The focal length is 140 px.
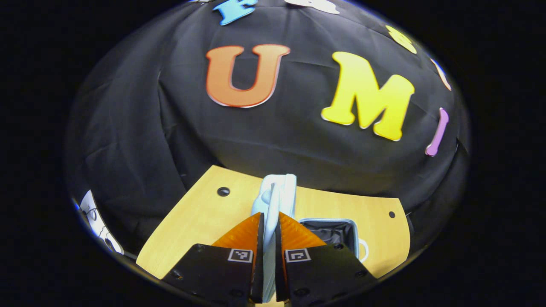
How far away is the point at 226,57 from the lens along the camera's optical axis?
1.108ft

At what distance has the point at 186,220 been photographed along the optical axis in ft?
1.161

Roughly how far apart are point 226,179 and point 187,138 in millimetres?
300

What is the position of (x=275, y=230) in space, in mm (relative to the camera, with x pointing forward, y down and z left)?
(112, 79, -3)

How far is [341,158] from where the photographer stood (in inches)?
19.18

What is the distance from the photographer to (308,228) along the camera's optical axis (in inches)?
15.90

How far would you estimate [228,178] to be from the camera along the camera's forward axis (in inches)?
22.87

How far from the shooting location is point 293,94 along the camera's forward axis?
1.283ft

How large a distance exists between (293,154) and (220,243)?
18.34 inches

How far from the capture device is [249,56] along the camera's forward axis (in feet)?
1.086

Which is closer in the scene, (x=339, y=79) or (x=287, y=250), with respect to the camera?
(x=287, y=250)

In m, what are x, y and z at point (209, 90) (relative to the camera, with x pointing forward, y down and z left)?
(0.422, -0.282, 0.240)

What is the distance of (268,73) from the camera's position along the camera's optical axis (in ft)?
1.194

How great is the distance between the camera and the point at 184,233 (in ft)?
1.000

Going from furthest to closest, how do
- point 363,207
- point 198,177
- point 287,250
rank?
point 198,177 → point 363,207 → point 287,250

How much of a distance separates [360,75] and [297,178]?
52.8cm

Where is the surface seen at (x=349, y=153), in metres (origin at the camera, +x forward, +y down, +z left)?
(0.467, -0.012, -0.297)

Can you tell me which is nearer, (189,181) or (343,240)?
(343,240)

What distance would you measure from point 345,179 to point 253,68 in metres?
0.621

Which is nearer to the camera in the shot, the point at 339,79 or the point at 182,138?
the point at 339,79

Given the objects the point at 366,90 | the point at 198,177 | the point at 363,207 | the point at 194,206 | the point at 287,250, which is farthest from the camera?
the point at 198,177

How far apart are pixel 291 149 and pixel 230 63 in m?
0.428

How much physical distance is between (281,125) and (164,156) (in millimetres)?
595
